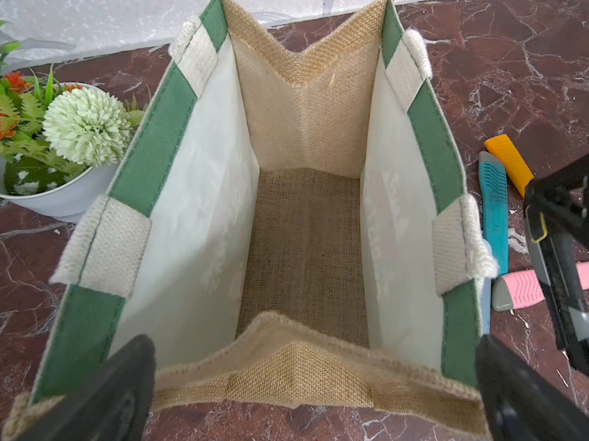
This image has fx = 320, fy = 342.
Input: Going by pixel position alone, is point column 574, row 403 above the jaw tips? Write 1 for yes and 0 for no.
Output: 0
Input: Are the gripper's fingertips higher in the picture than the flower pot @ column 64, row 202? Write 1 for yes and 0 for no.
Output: 0
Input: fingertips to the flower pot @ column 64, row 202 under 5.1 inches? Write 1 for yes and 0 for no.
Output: 0
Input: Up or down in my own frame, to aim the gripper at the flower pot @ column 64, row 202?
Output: down
